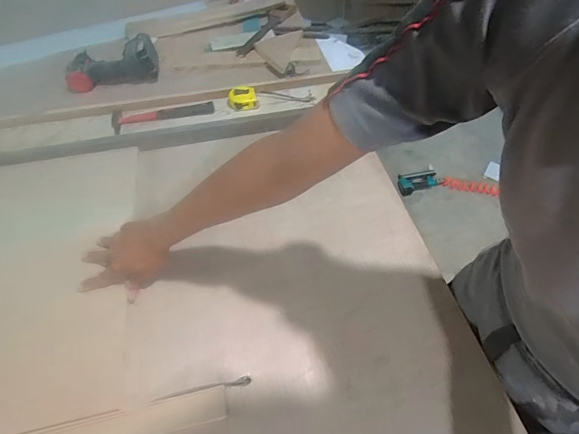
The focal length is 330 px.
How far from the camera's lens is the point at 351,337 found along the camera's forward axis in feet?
1.730

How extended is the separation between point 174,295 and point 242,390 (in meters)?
0.199

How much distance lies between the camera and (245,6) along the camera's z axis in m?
1.225

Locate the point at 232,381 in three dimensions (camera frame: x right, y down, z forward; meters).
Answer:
(-0.083, 0.241, 0.490)

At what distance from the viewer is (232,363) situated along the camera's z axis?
50.7cm

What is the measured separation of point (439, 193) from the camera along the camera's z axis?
1.803 m

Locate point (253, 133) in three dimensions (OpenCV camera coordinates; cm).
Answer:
(-8.9, -20.9, 83.5)

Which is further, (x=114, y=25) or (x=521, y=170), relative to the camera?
(x=114, y=25)

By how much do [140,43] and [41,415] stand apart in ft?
2.976

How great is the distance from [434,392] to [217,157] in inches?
25.32

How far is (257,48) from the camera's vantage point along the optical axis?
1.028 meters

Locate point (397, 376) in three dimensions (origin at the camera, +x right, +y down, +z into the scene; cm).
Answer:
(16.1, 23.7, 49.2)

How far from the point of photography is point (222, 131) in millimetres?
805

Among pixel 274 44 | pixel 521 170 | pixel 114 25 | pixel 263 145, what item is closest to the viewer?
pixel 521 170

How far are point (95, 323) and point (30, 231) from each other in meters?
0.319

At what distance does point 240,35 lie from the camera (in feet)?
3.640

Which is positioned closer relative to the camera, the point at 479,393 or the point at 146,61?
the point at 479,393

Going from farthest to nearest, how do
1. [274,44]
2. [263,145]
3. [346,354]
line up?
[274,44]
[346,354]
[263,145]

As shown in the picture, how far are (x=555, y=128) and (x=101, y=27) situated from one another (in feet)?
4.923

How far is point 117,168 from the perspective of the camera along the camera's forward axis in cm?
77.0

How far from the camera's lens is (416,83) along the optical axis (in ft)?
0.801

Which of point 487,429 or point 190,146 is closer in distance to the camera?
point 487,429

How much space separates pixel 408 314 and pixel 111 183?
671 millimetres
